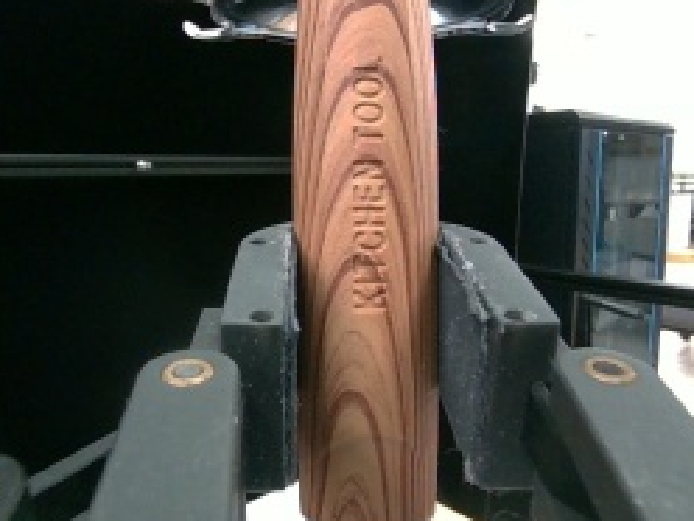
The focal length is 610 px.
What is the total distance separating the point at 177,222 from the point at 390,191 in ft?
3.48

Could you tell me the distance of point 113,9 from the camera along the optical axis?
3.344ft

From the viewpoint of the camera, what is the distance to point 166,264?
110.6 cm

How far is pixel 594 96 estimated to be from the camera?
4702 mm

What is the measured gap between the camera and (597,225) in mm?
1625

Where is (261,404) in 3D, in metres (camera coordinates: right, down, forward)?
(-0.012, 0.019, 0.081)

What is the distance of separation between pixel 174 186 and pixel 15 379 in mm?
421

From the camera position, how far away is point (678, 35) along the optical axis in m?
4.41

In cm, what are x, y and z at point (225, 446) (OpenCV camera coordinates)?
(-1.2, 1.9, 6.1)

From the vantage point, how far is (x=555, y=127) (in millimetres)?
1548

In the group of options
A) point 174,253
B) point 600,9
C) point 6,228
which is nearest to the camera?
point 6,228

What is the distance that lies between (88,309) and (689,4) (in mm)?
4793

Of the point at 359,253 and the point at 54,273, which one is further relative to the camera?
the point at 54,273

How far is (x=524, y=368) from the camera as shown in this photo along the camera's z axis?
82 mm

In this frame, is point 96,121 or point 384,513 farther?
point 96,121

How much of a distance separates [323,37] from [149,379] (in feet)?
0.21

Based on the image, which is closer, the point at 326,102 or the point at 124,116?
the point at 326,102

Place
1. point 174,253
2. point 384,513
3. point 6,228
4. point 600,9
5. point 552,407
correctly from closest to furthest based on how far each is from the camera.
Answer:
1. point 552,407
2. point 384,513
3. point 6,228
4. point 174,253
5. point 600,9

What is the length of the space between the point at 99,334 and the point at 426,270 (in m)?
1.04

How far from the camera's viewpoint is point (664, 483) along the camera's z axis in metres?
0.06

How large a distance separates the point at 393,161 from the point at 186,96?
1104 millimetres

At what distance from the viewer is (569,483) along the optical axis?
0.07m

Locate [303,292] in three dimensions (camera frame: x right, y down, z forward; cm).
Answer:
(-0.8, 0.6, 10.6)
